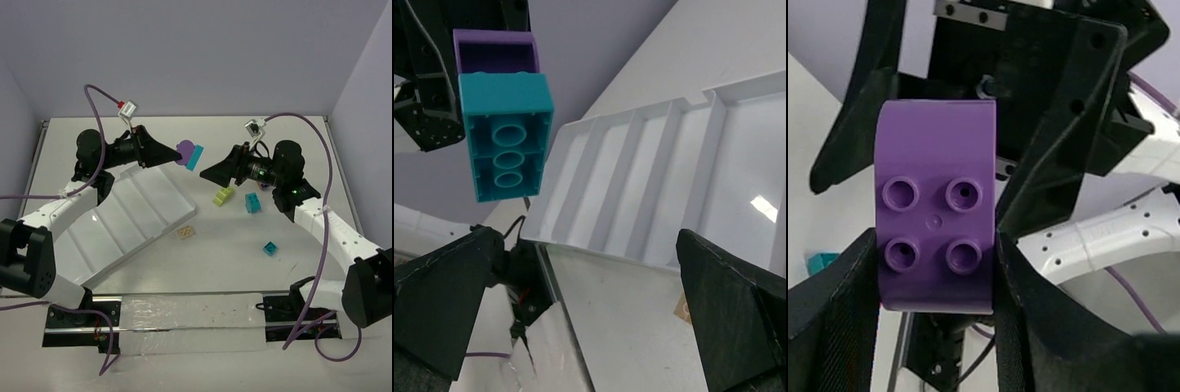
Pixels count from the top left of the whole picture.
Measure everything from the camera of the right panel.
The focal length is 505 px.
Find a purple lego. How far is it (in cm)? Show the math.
Location: (936, 205)
Endpoints: (934, 101), (934, 312)
Apparent size = 312 − 101 = 211 px
True size ≈ 5.8 cm
Distance from the camera = focal length × true size ÷ apparent size = 505 × 5.8 ÷ 211 = 13.9 cm
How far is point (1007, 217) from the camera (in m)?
0.216
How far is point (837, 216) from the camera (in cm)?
62.2
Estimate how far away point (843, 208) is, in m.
0.641
